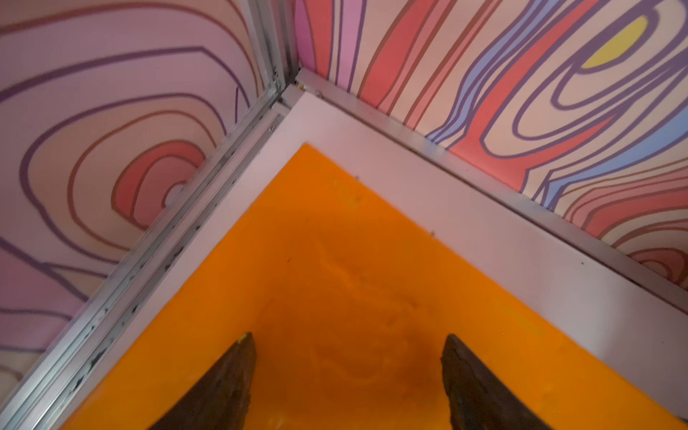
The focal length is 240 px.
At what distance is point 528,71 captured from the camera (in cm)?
18.7

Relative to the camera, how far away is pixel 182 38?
19.8 cm

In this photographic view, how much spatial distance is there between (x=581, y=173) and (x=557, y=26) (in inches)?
5.22

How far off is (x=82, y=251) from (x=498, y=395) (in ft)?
1.017

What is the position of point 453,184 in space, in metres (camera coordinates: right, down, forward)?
(0.115, -0.027, 0.257)

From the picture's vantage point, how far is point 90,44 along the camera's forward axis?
0.150 m

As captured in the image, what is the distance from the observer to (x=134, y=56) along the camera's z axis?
174mm

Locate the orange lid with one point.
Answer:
[335, 278]

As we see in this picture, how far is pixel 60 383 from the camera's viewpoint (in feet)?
0.689

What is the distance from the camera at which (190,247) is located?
217mm

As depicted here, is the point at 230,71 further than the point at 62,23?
Yes

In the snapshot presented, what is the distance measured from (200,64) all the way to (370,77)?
16.9 centimetres

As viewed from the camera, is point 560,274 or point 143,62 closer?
point 143,62

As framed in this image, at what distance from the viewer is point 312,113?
26.6cm

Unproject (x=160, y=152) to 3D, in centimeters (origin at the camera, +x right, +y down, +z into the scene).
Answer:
(-17.8, -5.4, 23.3)

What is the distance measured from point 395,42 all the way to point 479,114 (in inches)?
4.06

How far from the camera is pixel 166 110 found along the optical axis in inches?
8.55

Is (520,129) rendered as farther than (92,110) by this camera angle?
Yes
